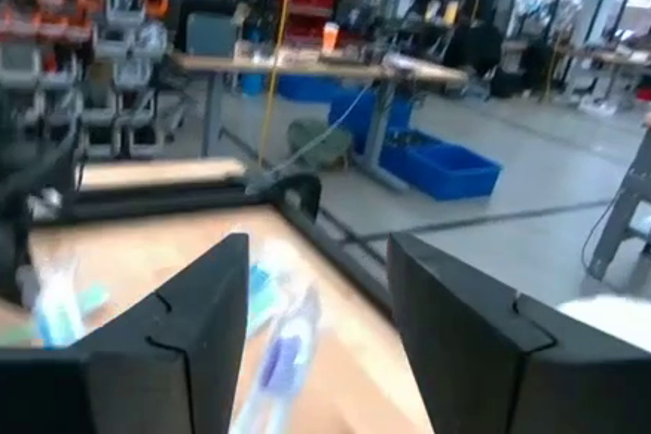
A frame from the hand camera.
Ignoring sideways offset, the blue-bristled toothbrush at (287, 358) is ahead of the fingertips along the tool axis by 3 in.
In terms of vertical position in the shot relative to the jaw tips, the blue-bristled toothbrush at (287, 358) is further down.
